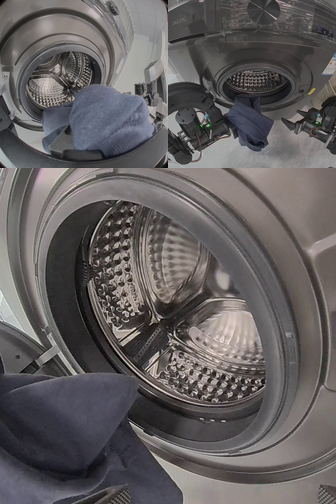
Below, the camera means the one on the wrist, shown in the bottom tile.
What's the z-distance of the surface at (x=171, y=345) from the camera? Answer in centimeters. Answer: 58.9
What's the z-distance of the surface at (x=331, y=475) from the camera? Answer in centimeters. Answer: 12.2
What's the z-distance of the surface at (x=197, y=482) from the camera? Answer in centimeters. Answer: 32.6
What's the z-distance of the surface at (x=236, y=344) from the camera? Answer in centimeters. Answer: 48.5
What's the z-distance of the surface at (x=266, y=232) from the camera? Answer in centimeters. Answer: 9.2
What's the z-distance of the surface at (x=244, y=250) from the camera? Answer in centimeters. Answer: 10.1
